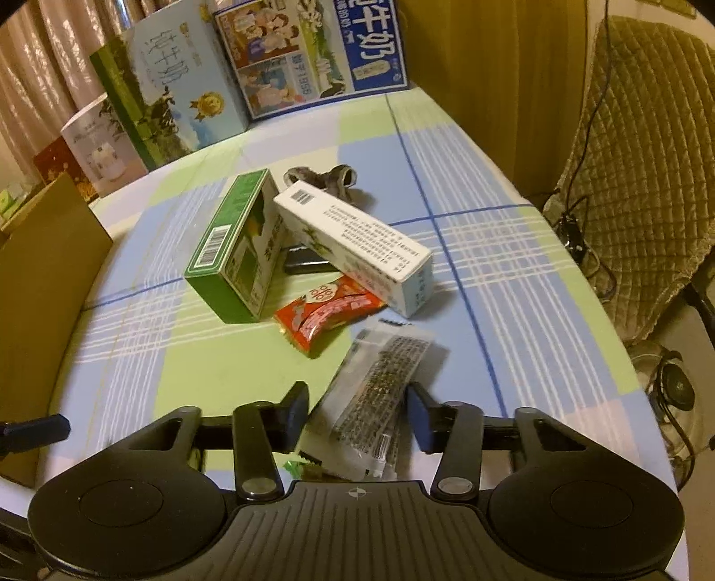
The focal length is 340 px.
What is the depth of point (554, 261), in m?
0.212
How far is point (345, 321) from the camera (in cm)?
21.3
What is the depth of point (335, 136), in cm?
39.4
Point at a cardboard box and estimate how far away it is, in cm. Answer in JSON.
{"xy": [232, 265], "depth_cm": 20.2}
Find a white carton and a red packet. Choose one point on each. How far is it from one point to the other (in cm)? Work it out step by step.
White carton: at (388, 263), depth ≈ 18.1 cm
Red packet: at (341, 301), depth ≈ 21.1 cm
Difference across the image ≈ 3.4 cm
Depth difference = 21.1 - 18.1 = 3.0 cm
Distance = √(difference across the image² + depth difference²) = √(3.4² + 3.0²) = 4.5 cm
